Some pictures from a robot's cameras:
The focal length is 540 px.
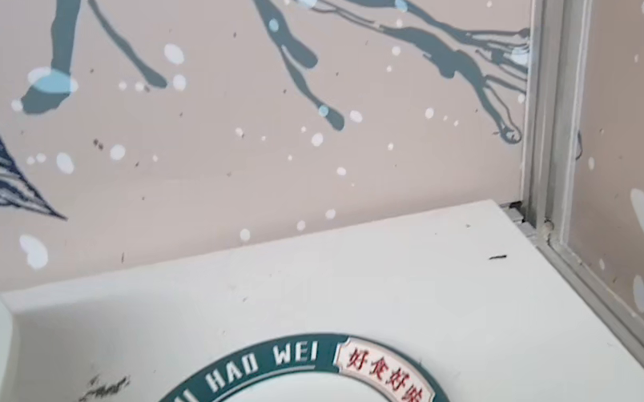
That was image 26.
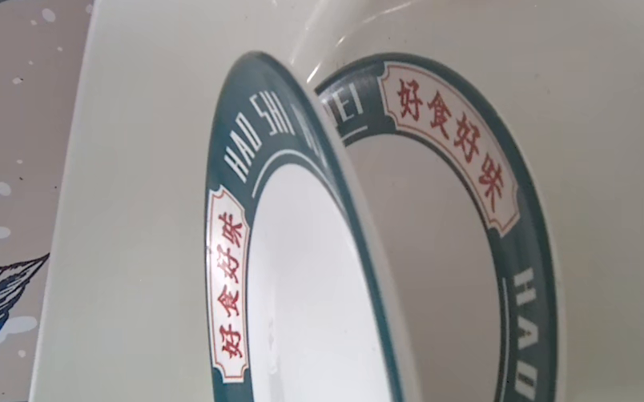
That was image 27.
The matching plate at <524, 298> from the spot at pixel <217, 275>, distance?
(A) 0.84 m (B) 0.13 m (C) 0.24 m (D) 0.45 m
(B)
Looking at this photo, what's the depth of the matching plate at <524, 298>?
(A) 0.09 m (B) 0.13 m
(B)
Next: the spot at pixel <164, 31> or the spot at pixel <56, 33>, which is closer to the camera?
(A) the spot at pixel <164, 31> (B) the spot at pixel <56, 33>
(A)
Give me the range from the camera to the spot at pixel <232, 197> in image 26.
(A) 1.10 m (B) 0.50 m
(B)
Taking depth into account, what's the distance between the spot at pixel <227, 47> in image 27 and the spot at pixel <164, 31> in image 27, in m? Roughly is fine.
0.02 m
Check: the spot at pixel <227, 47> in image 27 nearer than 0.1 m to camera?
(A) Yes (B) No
(B)
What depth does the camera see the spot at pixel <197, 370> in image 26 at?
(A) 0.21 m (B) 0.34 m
(B)
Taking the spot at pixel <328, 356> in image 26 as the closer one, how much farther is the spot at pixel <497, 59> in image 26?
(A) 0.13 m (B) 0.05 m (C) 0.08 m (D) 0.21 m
(A)
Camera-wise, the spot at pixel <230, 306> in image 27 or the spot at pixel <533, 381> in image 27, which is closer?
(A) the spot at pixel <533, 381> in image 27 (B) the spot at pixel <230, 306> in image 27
(A)
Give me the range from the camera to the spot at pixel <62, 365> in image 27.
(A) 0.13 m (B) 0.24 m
(B)
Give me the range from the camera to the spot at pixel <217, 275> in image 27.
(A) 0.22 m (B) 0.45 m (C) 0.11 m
(A)
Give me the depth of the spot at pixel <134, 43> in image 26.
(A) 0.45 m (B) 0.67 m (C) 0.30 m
(A)
